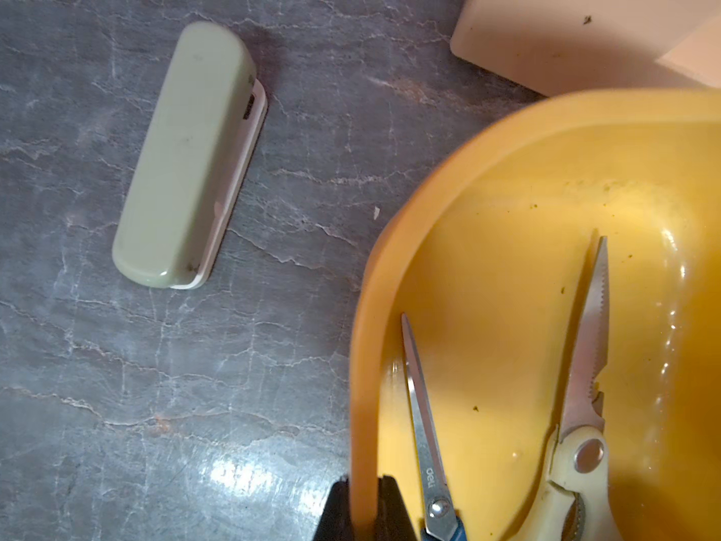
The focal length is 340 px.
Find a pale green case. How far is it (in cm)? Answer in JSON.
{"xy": [192, 157], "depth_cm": 13.9}
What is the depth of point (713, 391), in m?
0.15
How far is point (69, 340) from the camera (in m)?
0.17
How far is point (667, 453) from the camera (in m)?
0.16
